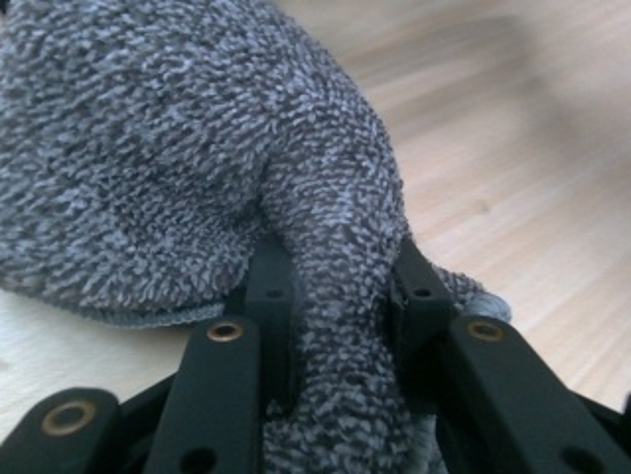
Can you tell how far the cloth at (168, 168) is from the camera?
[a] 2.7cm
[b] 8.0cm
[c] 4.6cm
b
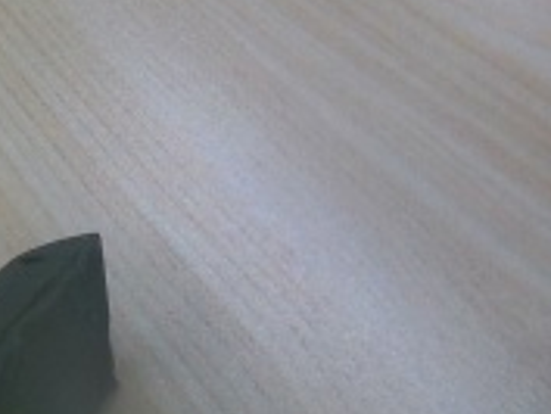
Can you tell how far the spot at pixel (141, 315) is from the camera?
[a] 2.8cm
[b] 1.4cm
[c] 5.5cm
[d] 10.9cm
d
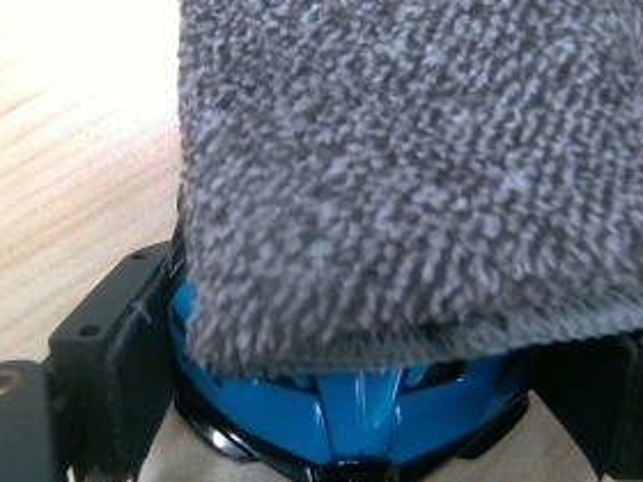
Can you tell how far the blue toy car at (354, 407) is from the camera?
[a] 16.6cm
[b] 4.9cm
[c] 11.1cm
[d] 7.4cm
d
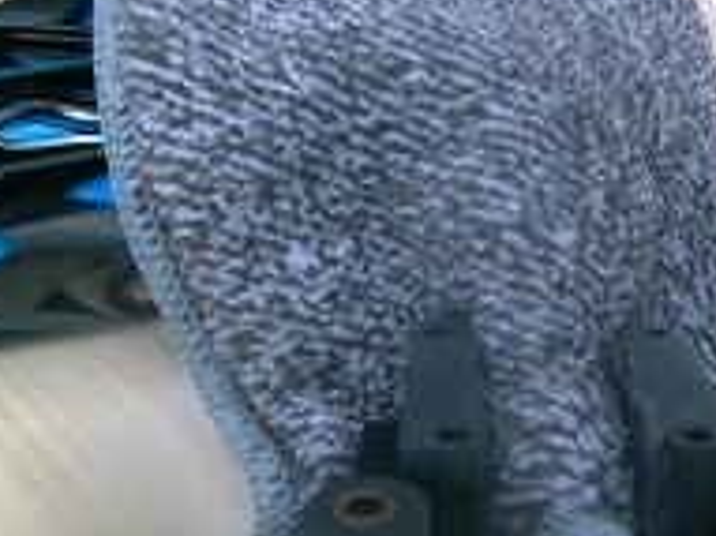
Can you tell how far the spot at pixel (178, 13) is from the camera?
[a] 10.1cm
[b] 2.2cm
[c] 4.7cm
a
